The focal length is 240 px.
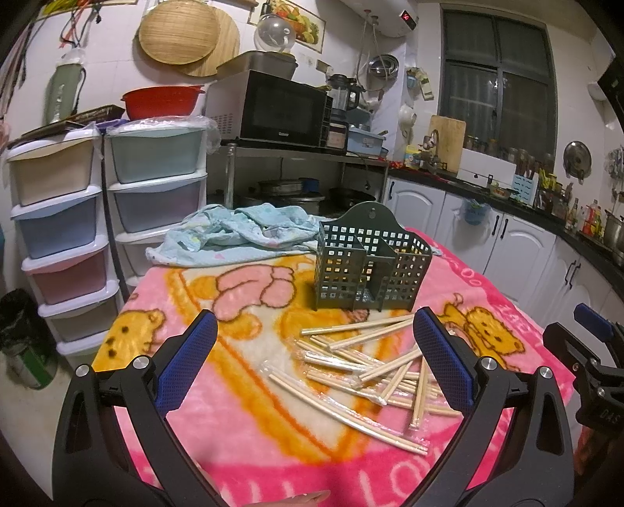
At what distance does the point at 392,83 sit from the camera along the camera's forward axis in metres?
1.551

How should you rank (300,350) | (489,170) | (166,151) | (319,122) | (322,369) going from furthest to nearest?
(489,170), (319,122), (166,151), (300,350), (322,369)

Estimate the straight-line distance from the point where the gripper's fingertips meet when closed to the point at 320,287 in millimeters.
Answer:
227

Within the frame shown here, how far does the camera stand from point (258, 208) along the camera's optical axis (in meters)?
0.648

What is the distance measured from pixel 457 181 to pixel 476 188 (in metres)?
0.268

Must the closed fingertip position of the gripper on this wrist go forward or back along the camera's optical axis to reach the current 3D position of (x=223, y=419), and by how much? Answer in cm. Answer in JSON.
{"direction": "forward", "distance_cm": 5.0}

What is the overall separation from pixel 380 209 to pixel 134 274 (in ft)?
2.590

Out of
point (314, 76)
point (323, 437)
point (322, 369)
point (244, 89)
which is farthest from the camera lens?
point (314, 76)

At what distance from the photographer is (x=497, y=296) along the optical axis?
0.443m

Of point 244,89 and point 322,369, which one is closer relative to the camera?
point 322,369

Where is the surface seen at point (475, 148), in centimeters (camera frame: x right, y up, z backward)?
(136.8, 83.3, -153.6)

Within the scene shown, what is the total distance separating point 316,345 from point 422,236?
0.640 m

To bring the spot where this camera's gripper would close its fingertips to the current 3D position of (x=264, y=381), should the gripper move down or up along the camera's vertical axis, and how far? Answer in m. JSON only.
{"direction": "down", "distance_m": 0.113}

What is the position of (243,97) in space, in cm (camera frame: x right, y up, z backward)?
(-22.9, 50.4, -66.6)

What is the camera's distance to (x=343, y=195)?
1.533 metres

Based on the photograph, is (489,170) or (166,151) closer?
(166,151)

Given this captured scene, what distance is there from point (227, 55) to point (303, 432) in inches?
51.04

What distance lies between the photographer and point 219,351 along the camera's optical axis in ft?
0.858

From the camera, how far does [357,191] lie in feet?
5.505

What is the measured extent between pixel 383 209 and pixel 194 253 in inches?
14.71

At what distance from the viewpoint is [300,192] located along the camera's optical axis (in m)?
1.149

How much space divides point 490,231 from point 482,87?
1.459 metres

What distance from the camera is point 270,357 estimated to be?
268 millimetres

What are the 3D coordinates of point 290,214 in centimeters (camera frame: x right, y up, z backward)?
(-5.7, 9.1, -63.8)

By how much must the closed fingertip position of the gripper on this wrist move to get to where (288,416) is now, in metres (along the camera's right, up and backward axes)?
(-0.023, -0.134, -0.067)

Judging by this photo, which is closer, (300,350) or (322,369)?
(322,369)

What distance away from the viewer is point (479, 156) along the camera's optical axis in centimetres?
151.4
